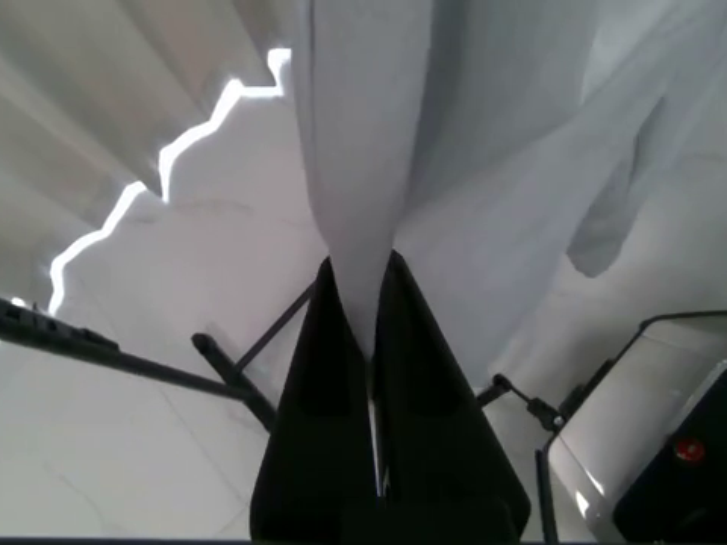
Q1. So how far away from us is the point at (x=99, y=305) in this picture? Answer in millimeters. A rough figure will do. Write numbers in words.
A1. One thousand one hundred eighty-six millimetres.

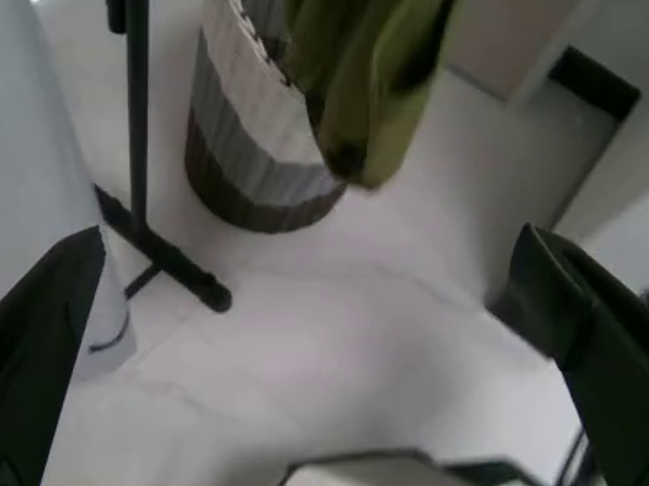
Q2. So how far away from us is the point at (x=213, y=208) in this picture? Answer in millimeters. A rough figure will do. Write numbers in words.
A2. Nine hundred ninety-six millimetres.

